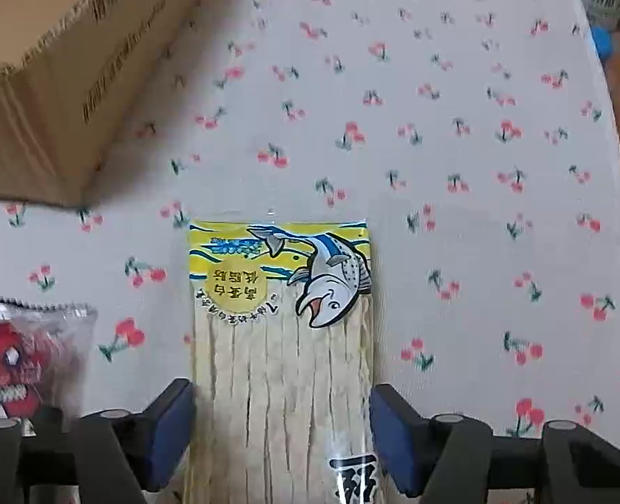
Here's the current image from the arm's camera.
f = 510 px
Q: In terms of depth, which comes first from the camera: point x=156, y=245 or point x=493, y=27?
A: point x=156, y=245
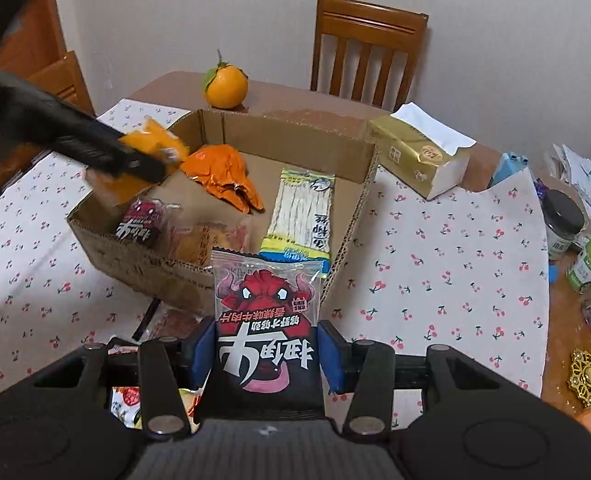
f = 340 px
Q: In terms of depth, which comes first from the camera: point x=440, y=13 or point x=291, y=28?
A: point x=440, y=13
